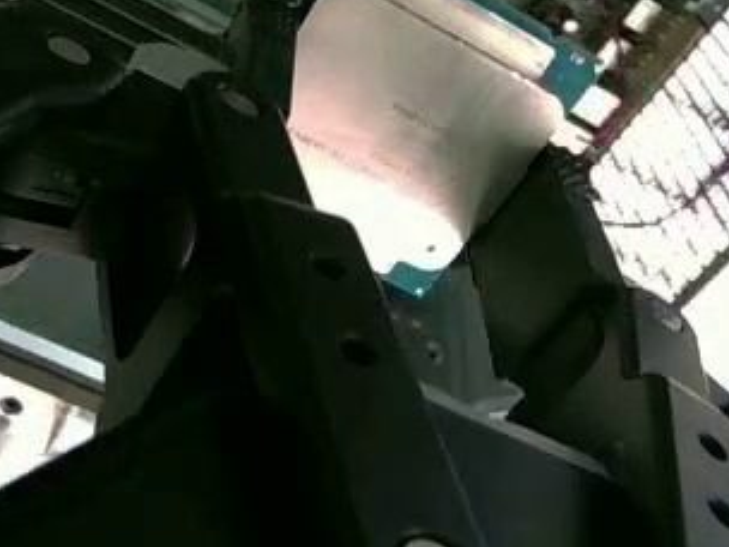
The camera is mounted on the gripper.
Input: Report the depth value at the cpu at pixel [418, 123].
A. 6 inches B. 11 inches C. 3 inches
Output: A.
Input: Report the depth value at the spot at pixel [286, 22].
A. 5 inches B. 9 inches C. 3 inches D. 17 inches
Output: A.
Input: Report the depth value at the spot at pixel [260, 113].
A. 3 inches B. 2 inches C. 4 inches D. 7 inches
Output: C.
